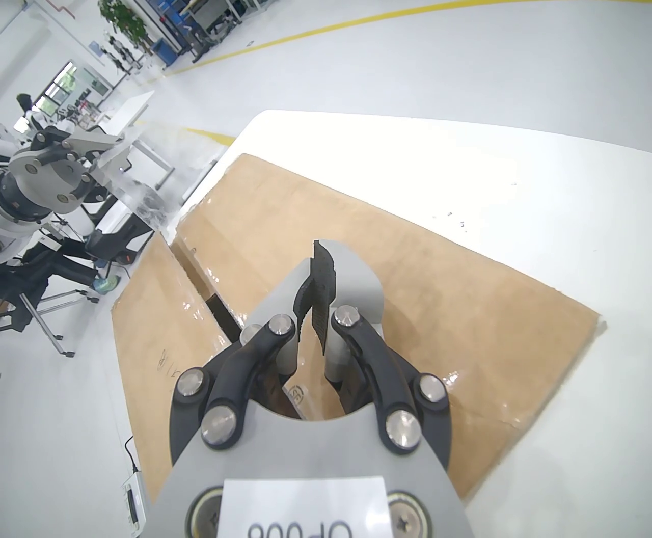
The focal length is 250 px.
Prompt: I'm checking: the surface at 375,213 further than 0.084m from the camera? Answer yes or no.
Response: yes

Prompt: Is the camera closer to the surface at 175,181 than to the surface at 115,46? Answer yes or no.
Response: yes

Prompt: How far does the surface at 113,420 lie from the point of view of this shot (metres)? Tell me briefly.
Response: Looks like 1.28m.

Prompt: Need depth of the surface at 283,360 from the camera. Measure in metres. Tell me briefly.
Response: Somewhere near 0.08m.

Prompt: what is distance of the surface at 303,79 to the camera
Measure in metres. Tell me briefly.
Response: Somewhere near 1.88m.

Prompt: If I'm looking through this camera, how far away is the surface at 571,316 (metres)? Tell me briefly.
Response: Approximately 0.08m.

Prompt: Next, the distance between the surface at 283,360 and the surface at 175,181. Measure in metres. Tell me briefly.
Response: Around 2.41m.

